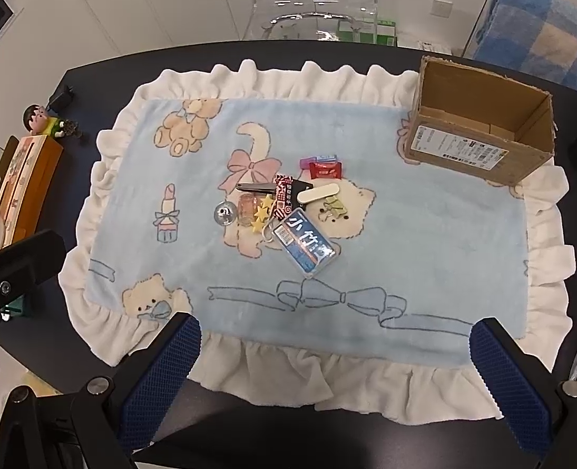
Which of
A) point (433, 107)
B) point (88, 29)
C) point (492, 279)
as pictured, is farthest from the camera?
point (88, 29)

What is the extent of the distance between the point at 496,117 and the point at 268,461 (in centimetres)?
64.5

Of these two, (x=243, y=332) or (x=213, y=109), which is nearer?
(x=243, y=332)

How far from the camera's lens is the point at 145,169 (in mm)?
535

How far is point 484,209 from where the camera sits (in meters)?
0.434

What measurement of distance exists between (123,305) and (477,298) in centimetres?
54.5

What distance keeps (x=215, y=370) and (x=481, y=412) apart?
0.386m

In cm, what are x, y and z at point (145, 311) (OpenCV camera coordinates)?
(-22.8, 12.0, 46.7)

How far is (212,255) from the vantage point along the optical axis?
482 millimetres

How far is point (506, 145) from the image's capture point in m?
0.331

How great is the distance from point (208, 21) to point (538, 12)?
60.49 inches

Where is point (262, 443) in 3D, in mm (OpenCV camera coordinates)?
(-48, 299, 399)

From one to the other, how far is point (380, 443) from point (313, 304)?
0.226 metres

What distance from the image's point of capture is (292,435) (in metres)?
0.397

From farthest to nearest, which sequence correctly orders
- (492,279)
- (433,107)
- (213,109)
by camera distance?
(213,109)
(433,107)
(492,279)

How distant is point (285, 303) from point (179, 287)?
165 mm

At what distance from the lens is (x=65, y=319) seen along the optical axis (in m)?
0.491

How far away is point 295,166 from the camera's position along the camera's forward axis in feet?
1.648

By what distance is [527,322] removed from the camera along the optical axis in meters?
0.377

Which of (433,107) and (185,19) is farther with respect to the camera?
(185,19)

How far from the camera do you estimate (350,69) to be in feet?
1.725

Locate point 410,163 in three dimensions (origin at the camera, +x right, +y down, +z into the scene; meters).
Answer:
(0.189, -0.112, 0.476)

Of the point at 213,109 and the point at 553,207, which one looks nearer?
the point at 553,207
